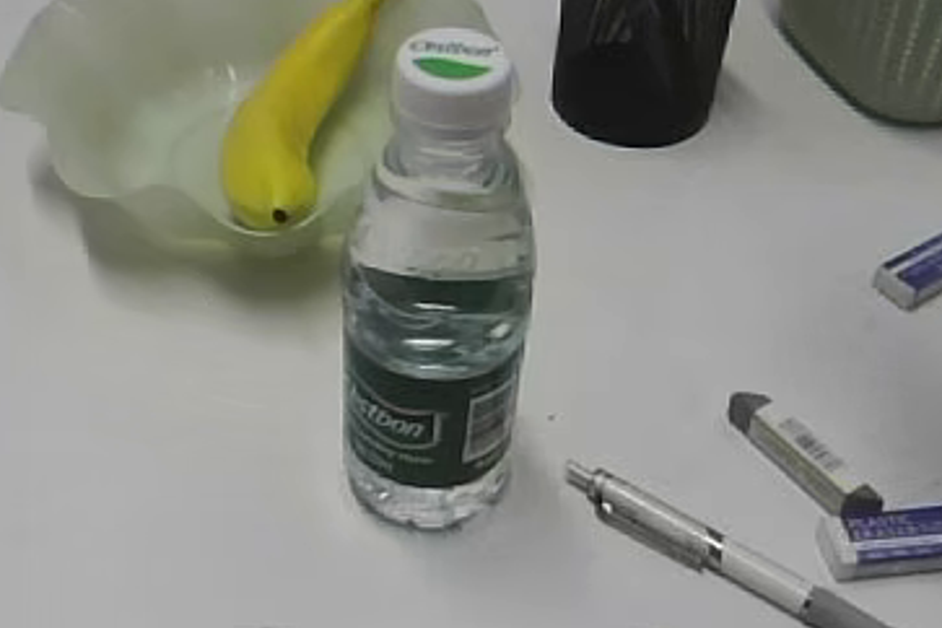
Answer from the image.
**Moving the holder at (x=652, y=6) horizontally to reach the bottle: right or left?**
Left.

**With the plate at (x=123, y=84) as the reference, is the bottle to its left or right in the image?**
Right.

**Is the width of the bottle smaller than 4 inches? Yes or no?**
Yes.

**camera-relative depth of the holder at (x=652, y=6) versus the bottle: farther or closer?**
Farther.

**Seen from the camera, does the bottle have to move closer or farther to get over to the plate at (x=123, y=84)?**
Farther.

